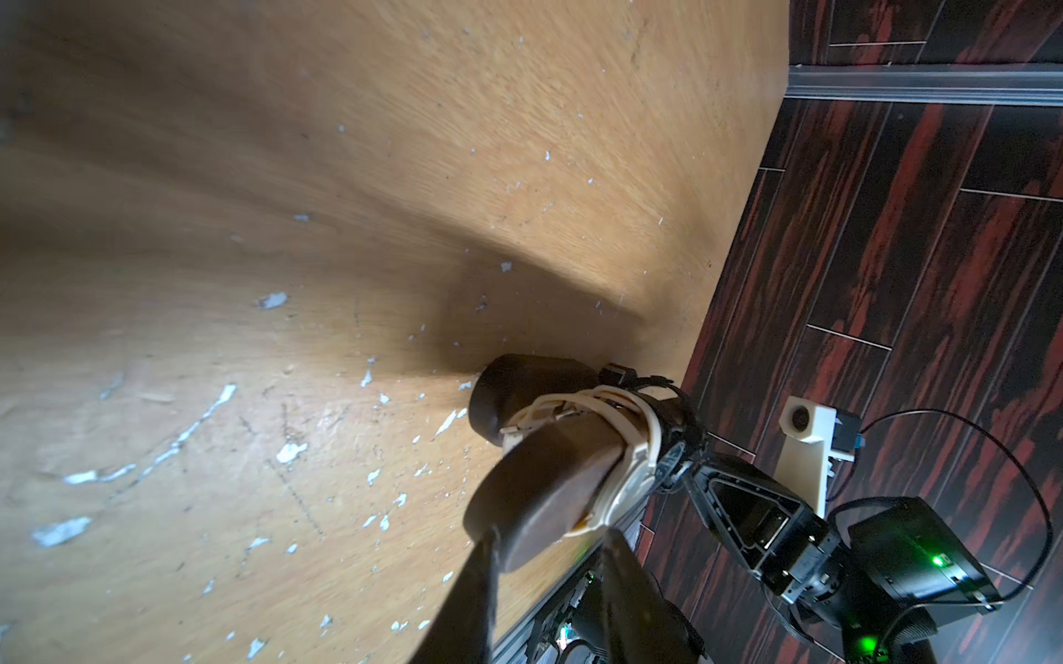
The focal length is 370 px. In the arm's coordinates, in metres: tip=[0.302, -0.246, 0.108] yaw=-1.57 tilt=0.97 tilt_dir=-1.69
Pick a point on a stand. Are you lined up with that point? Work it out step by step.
Stand: pixel (541, 494)
Where the gripper would land if it went straight down: (339, 397)
Gap right in the image ≈ 0.018 m
Gap up in the image ≈ -0.012 m
Image right, in the arm's axes = (cos(yaw), sin(yaw)) = (cos(-1.57), sin(-1.57)) = (0.001, -1.000)
Image up, in the arm's axes = (-sin(yaw), cos(yaw)) = (1.000, 0.001)
Move = gap right × image right + gap up × image up = 0.018 × (0.001, -1.000) + (-0.012) × (1.000, 0.001) = (-0.012, -0.018) m
Target = tip + move = (0.302, -0.246) + (-0.012, -0.018) = (0.290, -0.264) m
Length of the move = √((-0.012)² + (-0.018)²) = 0.022 m
Lined up (within 0.02 m)? 0.022 ≥ 0.02, so no
